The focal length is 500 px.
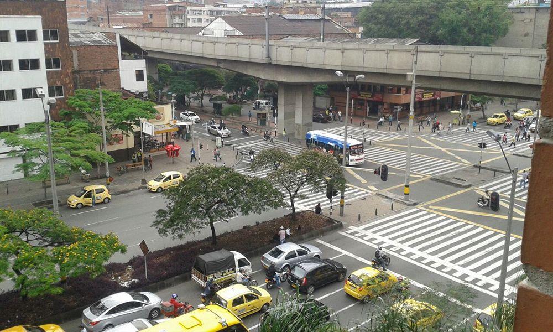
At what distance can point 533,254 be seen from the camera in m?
1.96

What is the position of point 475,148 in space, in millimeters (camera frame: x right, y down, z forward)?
(21823, -1912, 54969)

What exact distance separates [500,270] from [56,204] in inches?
952

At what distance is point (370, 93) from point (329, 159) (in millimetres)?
42530

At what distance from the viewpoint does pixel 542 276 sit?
6.39 feet

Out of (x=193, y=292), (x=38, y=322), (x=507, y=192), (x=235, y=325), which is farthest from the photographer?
(x=507, y=192)

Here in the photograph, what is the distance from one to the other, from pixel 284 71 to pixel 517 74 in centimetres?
2494

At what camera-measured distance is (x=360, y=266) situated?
86.4 ft

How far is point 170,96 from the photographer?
76.0m

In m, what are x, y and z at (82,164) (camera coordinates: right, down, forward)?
(-13.34, -0.13, 34.38)

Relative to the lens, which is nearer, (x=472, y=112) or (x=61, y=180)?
(x=61, y=180)

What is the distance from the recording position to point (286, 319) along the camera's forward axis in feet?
31.0

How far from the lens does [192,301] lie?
2281 centimetres

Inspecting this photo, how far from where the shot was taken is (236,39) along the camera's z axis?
56.6 meters

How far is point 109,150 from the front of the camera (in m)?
45.8

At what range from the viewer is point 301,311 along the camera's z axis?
1018cm

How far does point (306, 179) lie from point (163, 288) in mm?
11071

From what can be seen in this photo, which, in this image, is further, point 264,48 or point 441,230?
point 264,48

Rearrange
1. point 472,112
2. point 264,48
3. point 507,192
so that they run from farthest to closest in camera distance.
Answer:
point 472,112 > point 264,48 > point 507,192

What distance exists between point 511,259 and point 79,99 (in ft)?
117

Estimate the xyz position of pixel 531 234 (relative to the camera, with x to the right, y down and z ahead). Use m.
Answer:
(0.99, 0.27, 1.93)

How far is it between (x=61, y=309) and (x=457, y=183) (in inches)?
1245

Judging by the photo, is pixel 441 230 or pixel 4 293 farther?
pixel 441 230
